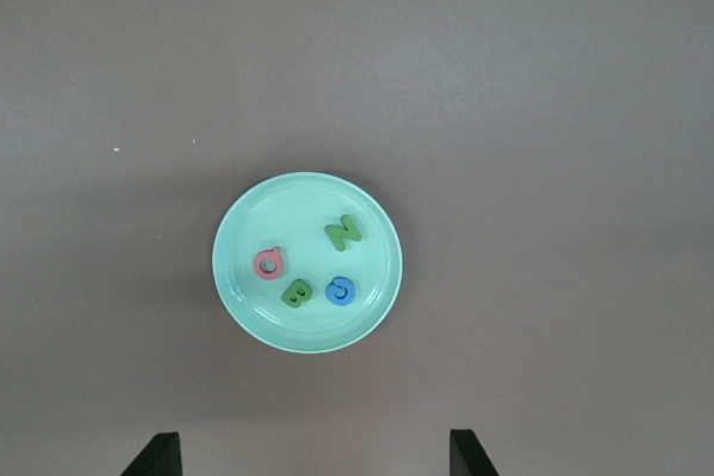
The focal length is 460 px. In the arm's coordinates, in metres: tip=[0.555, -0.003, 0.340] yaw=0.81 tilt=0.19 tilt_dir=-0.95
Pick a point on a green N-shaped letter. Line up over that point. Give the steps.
Green N-shaped letter: pixel (349, 232)
Where the gripper would land: (342, 235)
Error right in the image ≈ 0.007 m
Error up in the image ≈ 0.004 m
Image right, in the arm's axes = (cos(yaw), sin(yaw)) = (cos(0.81), sin(0.81)) = (0.689, 0.724)
Image up, in the arm's axes = (-sin(yaw), cos(yaw)) = (-0.724, 0.689)
Move = error right × image right + error up × image up = 0.007 × (0.689, 0.724) + 0.004 × (-0.724, 0.689) = (0.002, 0.008) m
Goal = tip + move = (0.555, -0.003) + (0.002, 0.008) = (0.557, 0.005) m
Length of the move = √(0.002² + 0.008²) = 0.008 m
Lined up already (within 0.02 m)? 0.008 < 0.02, so yes
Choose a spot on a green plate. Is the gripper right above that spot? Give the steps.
Green plate: pixel (286, 211)
Where the gripper would land: (342, 235)
Error right in the image ≈ -0.059 m
Error up in the image ≈ 0.025 m
Image right, in the arm's axes = (cos(yaw), sin(yaw)) = (cos(0.81), sin(0.81)) = (0.689, 0.724)
Image up, in the arm's axes = (-sin(yaw), cos(yaw)) = (-0.724, 0.689)
Move = error right × image right + error up × image up = -0.059 × (0.689, 0.724) + 0.025 × (-0.724, 0.689) = (-0.059, -0.025) m
Goal = tip + move = (0.555, -0.003) + (-0.059, -0.025) = (0.496, -0.028) m
Length of the move = √((-0.059)² + (-0.025)²) = 0.064 m
Lined up (within 0.02 m)? 0.064 ≥ 0.02, so no
